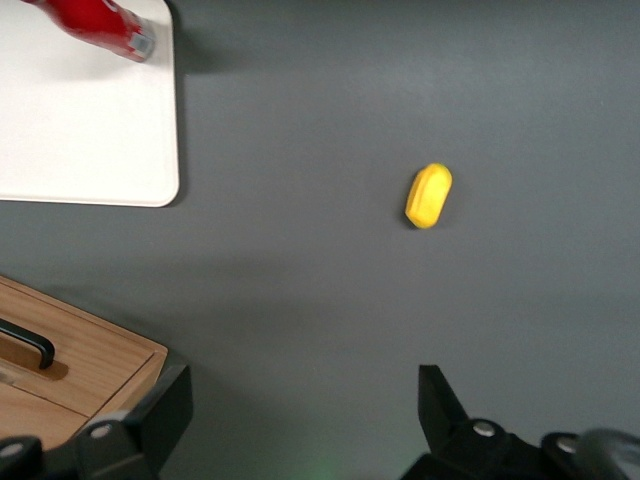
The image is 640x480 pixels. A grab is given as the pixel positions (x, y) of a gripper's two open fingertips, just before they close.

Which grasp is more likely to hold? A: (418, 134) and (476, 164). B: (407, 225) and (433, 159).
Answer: B

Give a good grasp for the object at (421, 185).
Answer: [[403, 186], [446, 201]]

